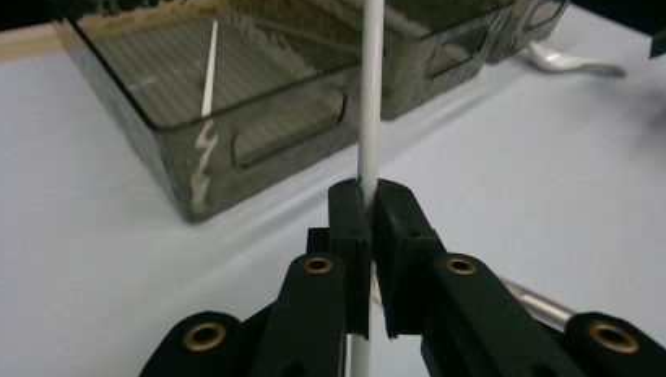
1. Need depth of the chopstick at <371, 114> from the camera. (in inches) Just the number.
4.4
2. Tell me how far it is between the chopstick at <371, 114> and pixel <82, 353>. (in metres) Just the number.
0.179
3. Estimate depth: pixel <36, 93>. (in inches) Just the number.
10.9
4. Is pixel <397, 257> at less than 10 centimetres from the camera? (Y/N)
Y.
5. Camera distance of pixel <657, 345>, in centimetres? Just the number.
5.3
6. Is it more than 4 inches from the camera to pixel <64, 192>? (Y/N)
Y.
